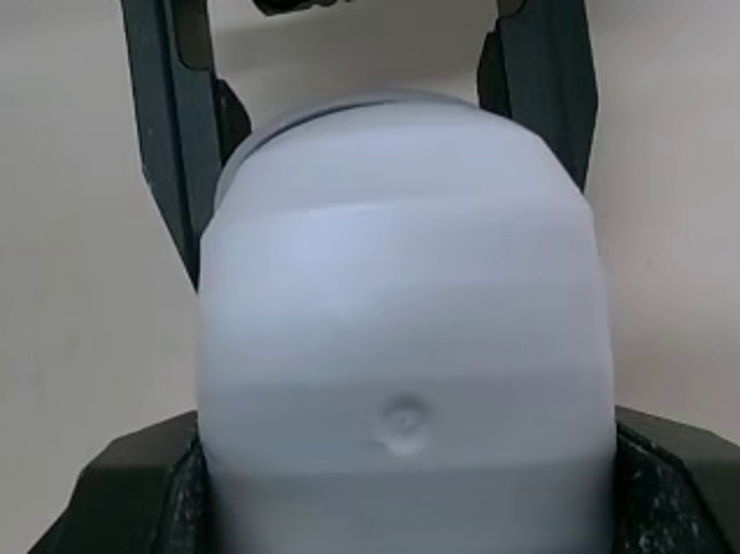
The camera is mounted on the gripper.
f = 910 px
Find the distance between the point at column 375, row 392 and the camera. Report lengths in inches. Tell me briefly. Roughly 3.1 in from the viewpoint.
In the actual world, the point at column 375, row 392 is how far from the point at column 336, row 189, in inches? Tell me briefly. Roughly 0.8 in in a straight line.
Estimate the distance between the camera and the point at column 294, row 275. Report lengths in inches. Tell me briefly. Looks like 3.2 in.
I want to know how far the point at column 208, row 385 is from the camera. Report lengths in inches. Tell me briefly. I'd estimate 3.4 in.
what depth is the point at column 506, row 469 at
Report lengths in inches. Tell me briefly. 3.2 in.
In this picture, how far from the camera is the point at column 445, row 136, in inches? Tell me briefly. Approximately 3.6 in.
